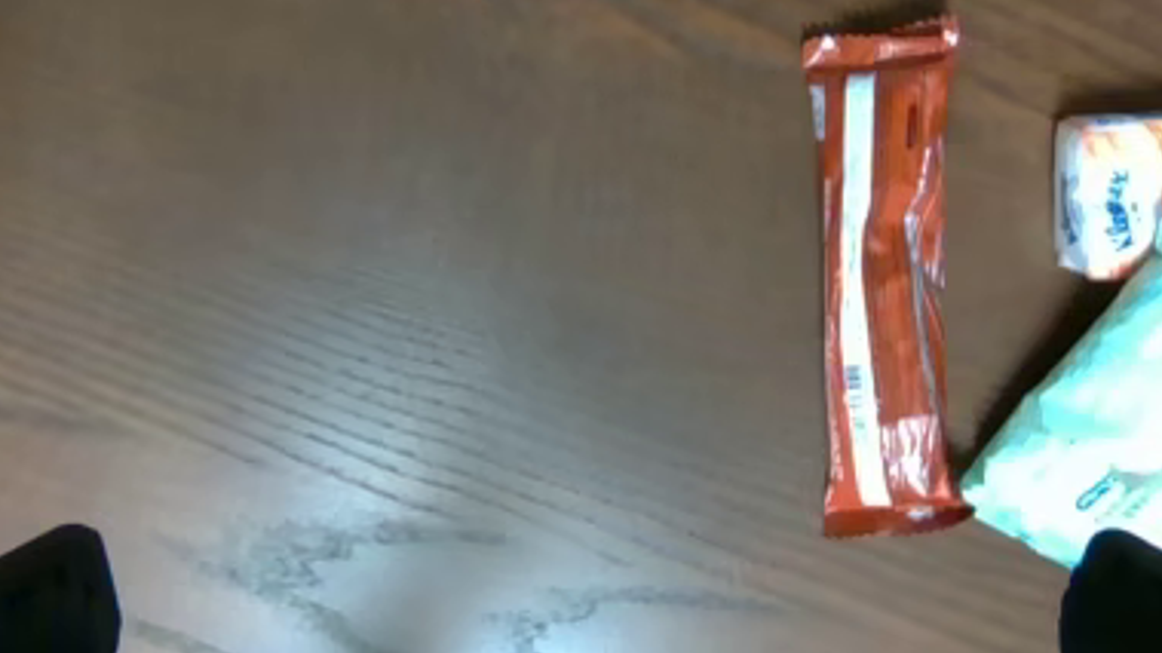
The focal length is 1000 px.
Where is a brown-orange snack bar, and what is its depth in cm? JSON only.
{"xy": [875, 75], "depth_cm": 33.7}
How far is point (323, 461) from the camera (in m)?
0.360
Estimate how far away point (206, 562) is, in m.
0.363
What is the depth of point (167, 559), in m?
0.362
